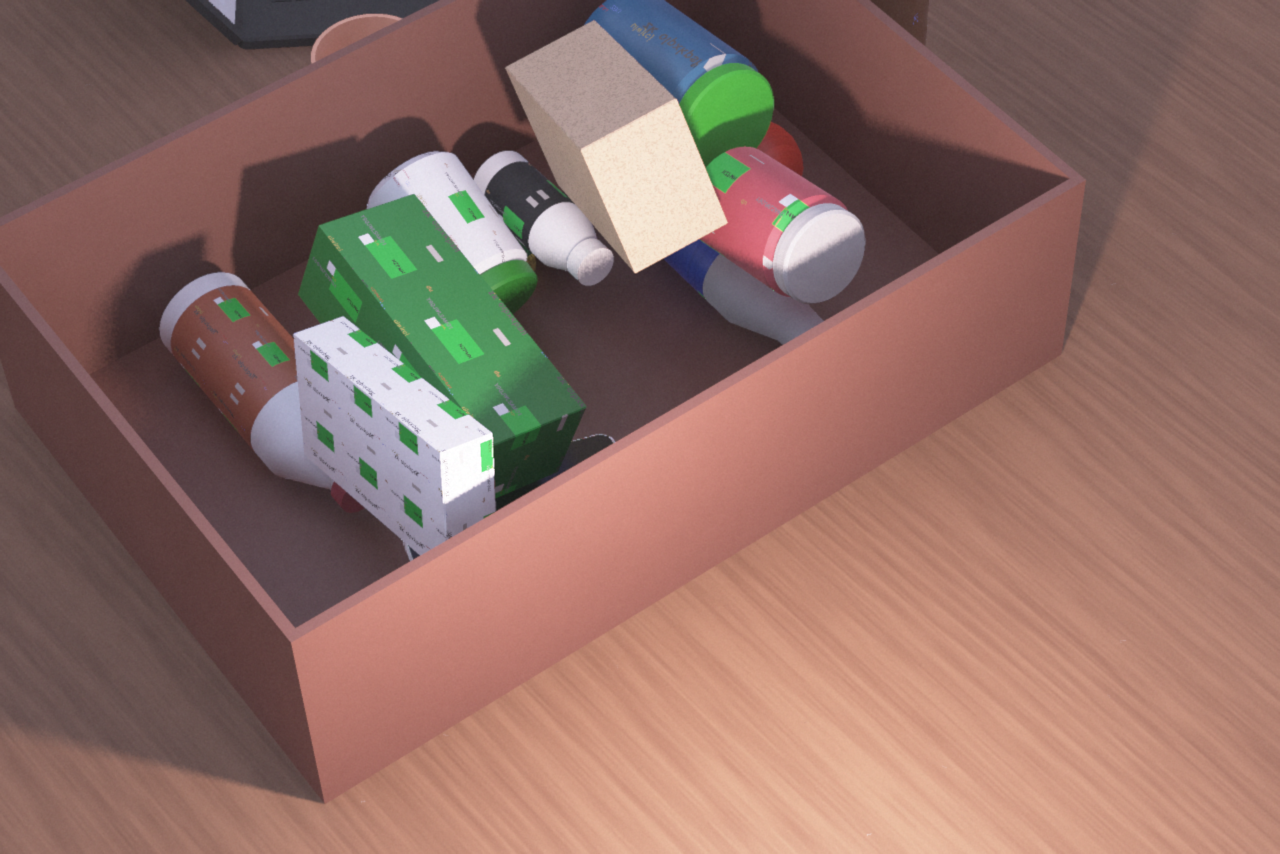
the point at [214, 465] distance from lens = 6 ft
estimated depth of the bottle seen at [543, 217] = 6 ft
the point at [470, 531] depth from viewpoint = 5 ft
